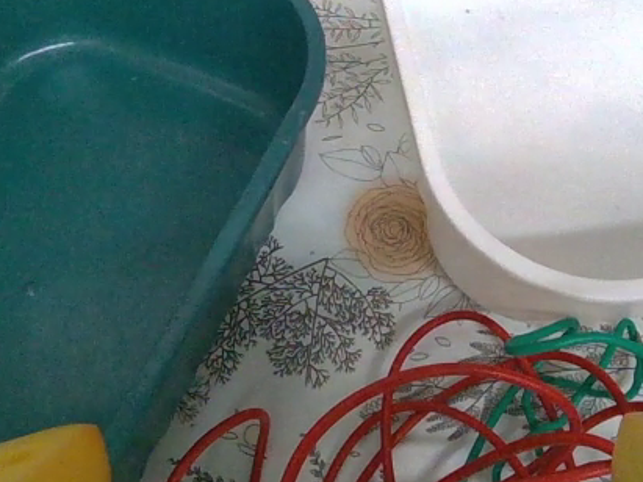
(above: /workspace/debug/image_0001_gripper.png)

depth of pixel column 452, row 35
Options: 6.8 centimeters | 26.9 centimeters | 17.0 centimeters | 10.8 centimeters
26.9 centimeters
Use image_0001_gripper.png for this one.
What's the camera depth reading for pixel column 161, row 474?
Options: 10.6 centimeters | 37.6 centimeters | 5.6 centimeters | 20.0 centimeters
20.0 centimeters
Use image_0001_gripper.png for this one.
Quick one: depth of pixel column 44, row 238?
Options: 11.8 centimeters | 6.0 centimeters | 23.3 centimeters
23.3 centimeters
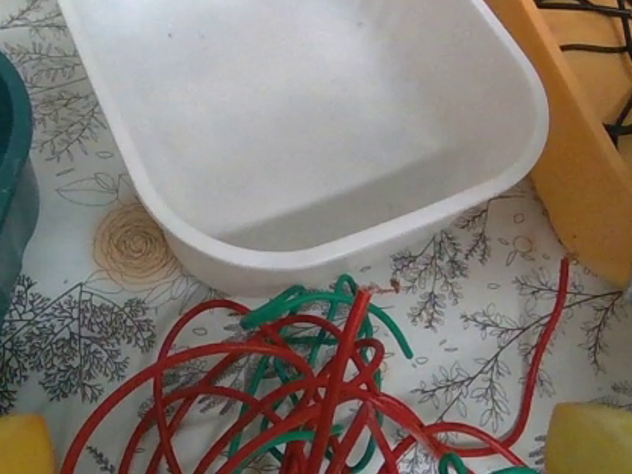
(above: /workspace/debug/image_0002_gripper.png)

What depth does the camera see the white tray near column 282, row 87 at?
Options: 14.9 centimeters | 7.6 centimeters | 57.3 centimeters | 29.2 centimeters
29.2 centimeters
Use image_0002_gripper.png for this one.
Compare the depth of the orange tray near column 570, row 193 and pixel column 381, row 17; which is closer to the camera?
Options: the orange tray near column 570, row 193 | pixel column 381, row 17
the orange tray near column 570, row 193
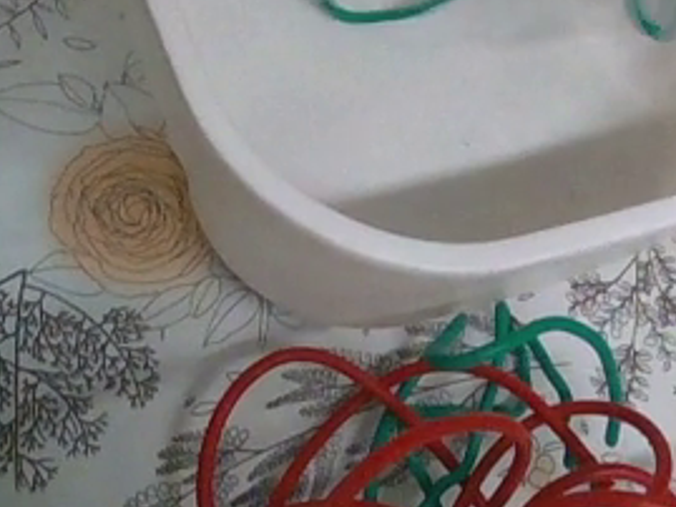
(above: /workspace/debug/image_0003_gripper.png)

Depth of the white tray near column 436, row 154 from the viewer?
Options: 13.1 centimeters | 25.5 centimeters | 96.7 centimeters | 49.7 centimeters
25.5 centimeters
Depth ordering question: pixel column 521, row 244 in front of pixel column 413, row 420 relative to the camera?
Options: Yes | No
Yes
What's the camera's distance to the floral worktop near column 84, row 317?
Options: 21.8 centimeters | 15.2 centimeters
21.8 centimeters
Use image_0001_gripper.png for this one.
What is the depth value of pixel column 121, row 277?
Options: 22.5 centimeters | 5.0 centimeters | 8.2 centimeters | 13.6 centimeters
22.5 centimeters
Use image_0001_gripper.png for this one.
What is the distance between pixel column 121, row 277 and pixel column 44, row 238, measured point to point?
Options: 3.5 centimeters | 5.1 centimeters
3.5 centimeters
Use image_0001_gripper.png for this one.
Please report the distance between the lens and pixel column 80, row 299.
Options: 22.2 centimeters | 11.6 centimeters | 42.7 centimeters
22.2 centimeters
